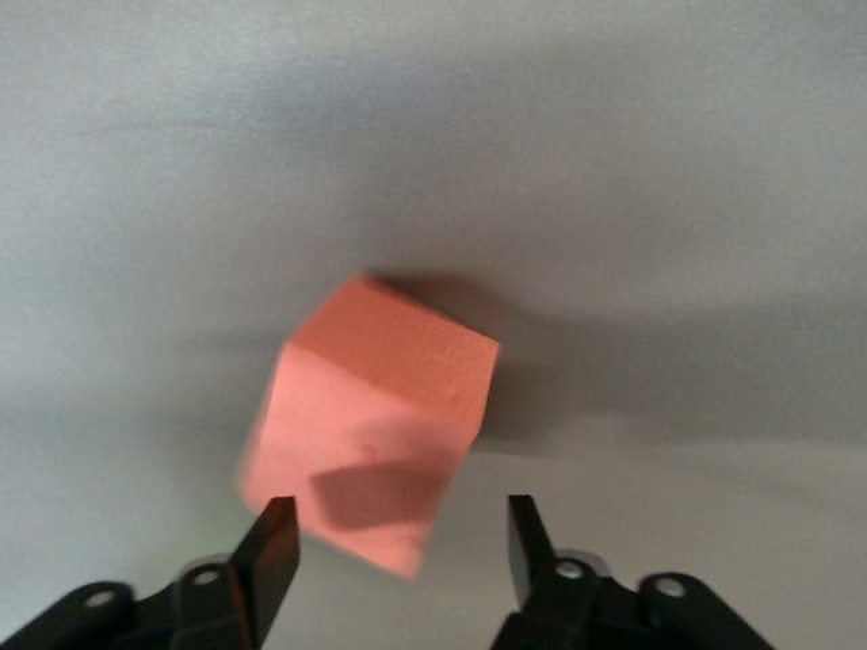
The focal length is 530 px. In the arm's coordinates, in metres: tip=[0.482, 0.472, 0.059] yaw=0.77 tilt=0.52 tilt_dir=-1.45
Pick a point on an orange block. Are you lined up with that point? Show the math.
Orange block: pixel (366, 429)
Spot straight below the gripper: (402, 517)
Offset right in the image ≈ -0.009 m
Offset up in the image ≈ 0.035 m
Image right, in the arm's axes = (cos(yaw), sin(yaw)) = (cos(0.77), sin(0.77)) = (0.718, 0.696)
Image up, in the arm's axes = (-sin(yaw), cos(yaw)) = (-0.696, 0.718)
Move = offset right * image right + offset up * image up = -0.009 * (0.718, 0.696) + 0.035 * (-0.696, 0.718) = (-0.031, 0.019) m
New position = tip + move = (0.482, 0.472) + (-0.031, 0.019) = (0.451, 0.491) m
Distance to move = sqrt((-0.031)^2 + 0.019^2) = 0.036 m
Lined up (within 0.02 m)? 0.036 >= 0.02, so no
